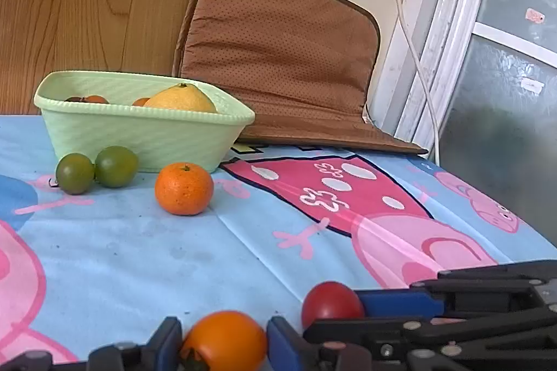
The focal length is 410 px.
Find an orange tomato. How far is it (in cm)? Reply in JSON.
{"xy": [224, 348], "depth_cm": 14.3}
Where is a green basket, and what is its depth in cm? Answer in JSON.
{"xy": [164, 137], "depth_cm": 29.4}
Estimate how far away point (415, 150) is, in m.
0.552
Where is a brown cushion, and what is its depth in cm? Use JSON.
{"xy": [294, 49], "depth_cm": 57.1}
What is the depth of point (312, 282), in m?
0.233
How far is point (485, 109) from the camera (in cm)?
57.7
